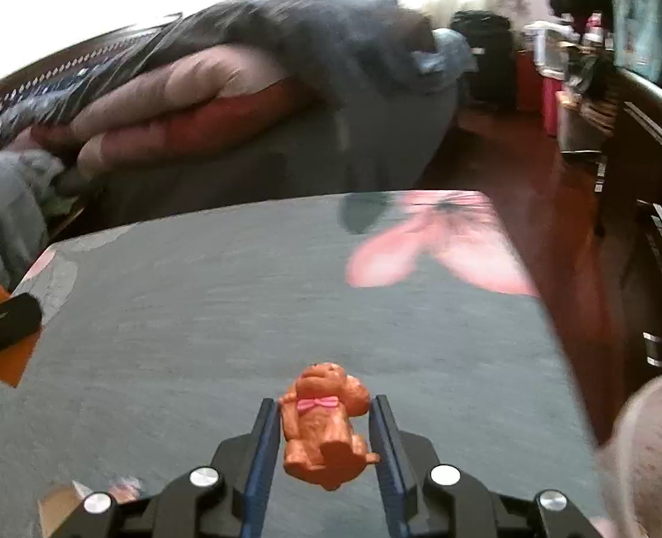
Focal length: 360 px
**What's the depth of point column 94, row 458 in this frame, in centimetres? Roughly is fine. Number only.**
17

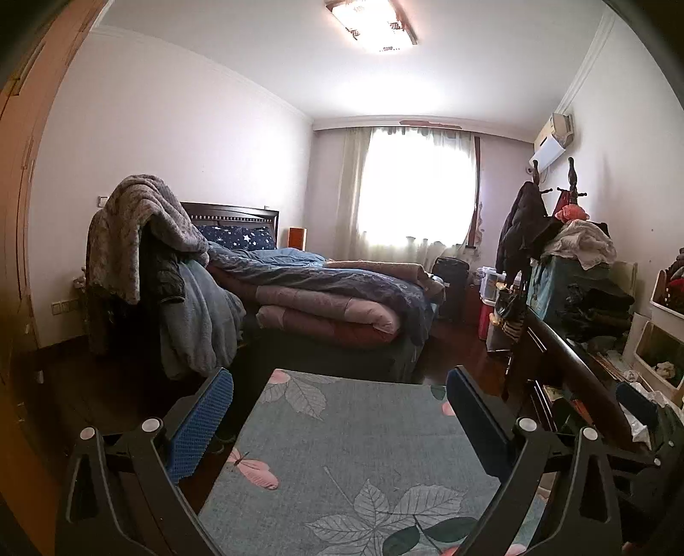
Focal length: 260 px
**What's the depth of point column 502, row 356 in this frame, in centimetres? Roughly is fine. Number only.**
200

